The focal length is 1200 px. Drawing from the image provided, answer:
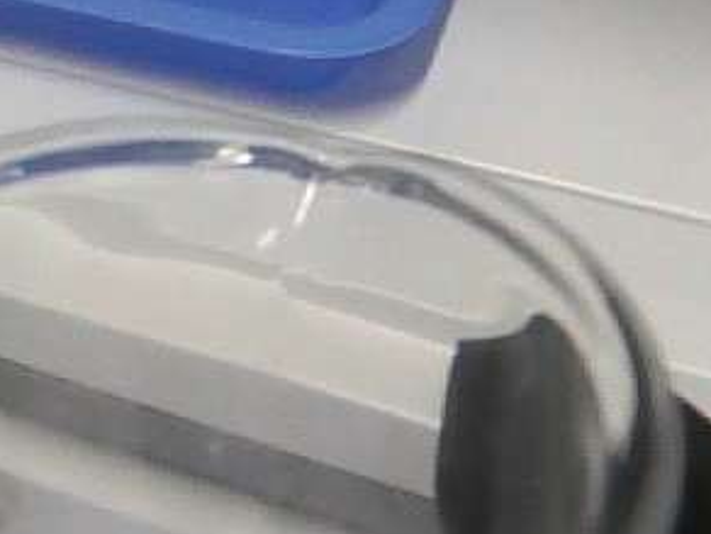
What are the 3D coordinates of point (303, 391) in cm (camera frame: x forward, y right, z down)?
(25.6, -1.1, 2.6)

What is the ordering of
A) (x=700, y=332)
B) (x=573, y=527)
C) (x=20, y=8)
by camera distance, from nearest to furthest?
(x=573, y=527), (x=700, y=332), (x=20, y=8)

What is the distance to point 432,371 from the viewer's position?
9.49 inches

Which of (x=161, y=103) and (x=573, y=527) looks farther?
(x=161, y=103)

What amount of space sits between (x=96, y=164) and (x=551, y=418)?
0.156ft

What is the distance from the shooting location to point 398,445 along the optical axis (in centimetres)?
25.5

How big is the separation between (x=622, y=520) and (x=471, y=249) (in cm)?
3.3

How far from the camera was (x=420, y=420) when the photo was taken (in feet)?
0.82

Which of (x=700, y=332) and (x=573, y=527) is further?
(x=700, y=332)

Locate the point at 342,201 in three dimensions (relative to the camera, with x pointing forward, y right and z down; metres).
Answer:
(0.122, -0.001, -0.007)

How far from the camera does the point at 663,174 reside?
34.1 cm

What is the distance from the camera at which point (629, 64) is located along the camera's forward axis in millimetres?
382

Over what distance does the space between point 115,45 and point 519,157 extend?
0.390 feet

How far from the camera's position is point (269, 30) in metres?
0.32

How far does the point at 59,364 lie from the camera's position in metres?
0.26

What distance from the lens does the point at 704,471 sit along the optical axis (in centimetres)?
9.4

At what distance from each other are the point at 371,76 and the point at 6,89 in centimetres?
10.7

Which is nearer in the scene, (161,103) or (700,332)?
(700,332)

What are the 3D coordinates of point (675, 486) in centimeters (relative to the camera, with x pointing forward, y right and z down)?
(9.3, 2.2, 1.5)

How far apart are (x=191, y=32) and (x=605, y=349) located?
0.23 meters

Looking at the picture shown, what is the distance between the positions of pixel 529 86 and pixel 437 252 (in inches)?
10.12

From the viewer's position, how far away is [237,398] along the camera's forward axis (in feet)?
0.85

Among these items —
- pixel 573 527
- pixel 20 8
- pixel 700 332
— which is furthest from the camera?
pixel 20 8
